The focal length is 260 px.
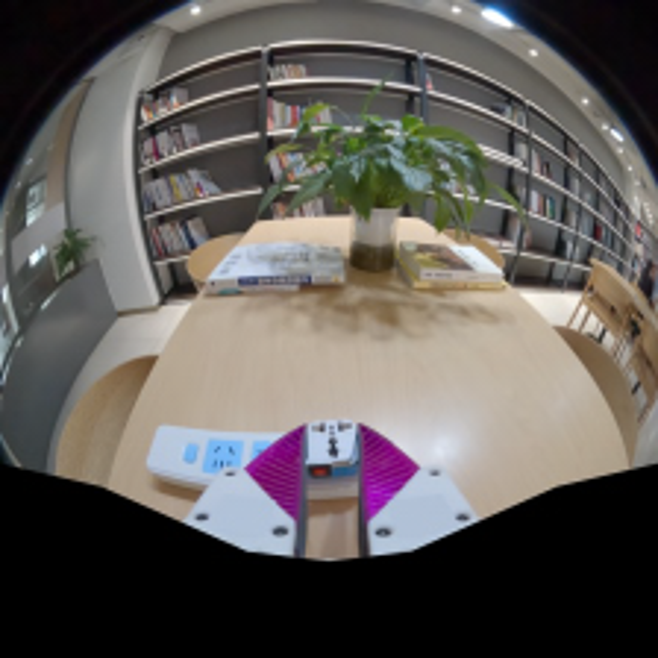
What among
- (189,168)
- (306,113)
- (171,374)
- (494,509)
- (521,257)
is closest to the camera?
(494,509)

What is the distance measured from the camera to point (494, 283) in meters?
0.449

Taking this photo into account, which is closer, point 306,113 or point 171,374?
point 171,374

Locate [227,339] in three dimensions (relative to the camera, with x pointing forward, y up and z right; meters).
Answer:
(0.348, -0.016, -0.146)

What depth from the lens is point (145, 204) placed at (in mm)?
1510

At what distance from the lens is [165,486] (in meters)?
0.169

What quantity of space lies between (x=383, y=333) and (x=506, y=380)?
18.4 centimetres

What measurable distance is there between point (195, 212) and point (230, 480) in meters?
2.261

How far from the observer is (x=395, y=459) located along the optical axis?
10.8 cm

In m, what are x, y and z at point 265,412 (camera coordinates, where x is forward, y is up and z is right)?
(0.250, -0.087, -0.066)

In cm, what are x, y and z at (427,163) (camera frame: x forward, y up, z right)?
(32.9, 26.7, 15.8)

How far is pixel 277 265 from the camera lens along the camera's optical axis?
0.465 m

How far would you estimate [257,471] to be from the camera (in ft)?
0.320

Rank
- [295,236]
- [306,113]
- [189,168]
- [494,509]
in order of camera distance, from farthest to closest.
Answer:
[189,168] → [295,236] → [306,113] → [494,509]

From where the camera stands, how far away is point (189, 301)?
6.500 feet

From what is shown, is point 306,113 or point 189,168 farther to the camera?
point 189,168

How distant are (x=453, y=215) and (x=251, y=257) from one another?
0.415 meters

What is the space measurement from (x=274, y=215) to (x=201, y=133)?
100.7cm

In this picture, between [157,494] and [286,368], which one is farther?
[286,368]

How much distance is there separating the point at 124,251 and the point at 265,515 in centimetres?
235.1

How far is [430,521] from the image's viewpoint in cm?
6.2

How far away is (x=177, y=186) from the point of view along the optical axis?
4.837 feet

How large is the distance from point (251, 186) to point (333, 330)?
6.052 feet
